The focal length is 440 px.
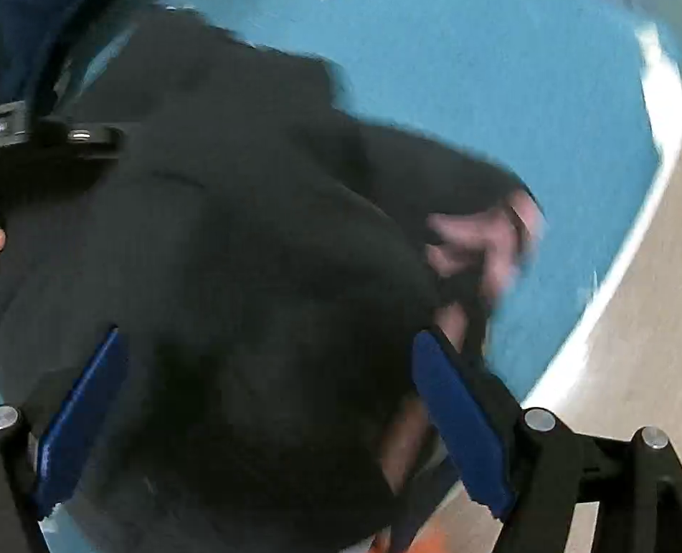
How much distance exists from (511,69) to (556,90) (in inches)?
2.16

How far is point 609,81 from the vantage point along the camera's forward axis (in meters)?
0.374

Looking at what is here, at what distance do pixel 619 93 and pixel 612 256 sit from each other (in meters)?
0.171

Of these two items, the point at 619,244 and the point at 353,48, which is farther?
the point at 353,48

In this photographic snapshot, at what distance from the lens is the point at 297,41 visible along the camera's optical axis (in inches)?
20.33

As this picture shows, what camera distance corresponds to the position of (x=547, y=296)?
0.376 meters

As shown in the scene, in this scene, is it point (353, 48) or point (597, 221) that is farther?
point (353, 48)

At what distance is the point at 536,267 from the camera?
0.381 m

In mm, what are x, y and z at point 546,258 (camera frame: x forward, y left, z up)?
(380, -192, 11)

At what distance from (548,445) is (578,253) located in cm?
34.9

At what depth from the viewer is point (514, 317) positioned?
37.8cm

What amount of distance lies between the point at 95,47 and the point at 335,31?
21.45 inches

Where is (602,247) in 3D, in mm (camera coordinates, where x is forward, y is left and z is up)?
(367, -249, 18)

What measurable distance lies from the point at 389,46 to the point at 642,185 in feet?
1.067

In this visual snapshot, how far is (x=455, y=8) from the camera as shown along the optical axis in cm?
44.6

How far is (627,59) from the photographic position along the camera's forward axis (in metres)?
0.367

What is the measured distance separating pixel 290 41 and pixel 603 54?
39.6 centimetres

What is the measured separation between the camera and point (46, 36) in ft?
1.938

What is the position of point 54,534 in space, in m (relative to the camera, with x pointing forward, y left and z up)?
(0.495, 0.413, -0.424)

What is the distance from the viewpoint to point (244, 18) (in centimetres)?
56.1
